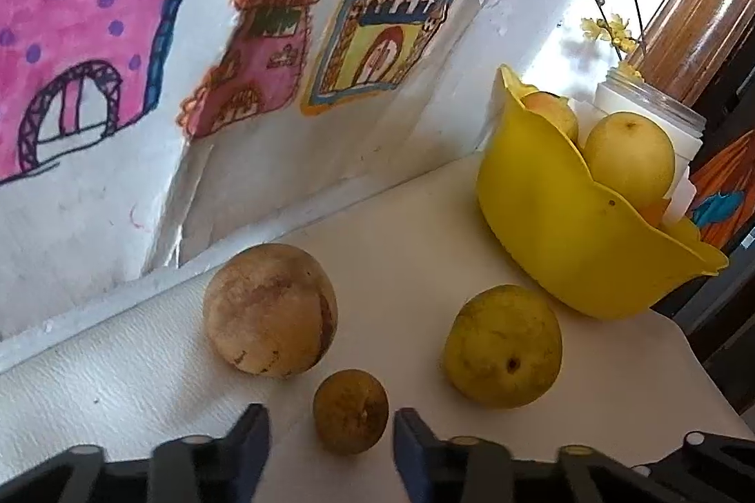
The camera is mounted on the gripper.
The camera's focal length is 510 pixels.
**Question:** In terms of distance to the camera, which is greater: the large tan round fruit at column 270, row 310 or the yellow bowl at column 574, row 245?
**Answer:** The yellow bowl.

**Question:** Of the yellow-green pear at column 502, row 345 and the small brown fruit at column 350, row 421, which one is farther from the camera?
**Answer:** The yellow-green pear.

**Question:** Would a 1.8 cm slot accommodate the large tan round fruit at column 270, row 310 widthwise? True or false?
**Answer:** False.

